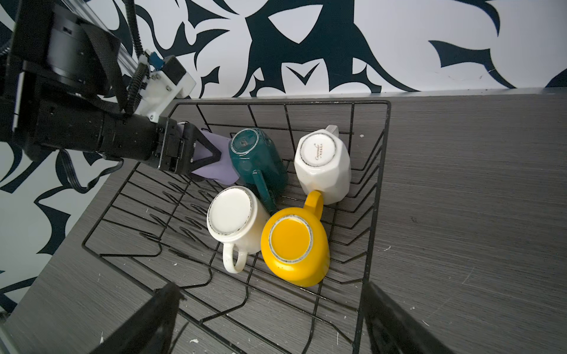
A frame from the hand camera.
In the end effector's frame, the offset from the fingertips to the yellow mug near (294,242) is 1.1 in to the right, 2.9 in down and 4.3 in forward.
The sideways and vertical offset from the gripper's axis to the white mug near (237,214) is 1.8 in to the left and 3.3 in down.
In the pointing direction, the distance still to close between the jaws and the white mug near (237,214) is 6.8 in.
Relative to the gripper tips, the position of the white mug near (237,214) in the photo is higher.
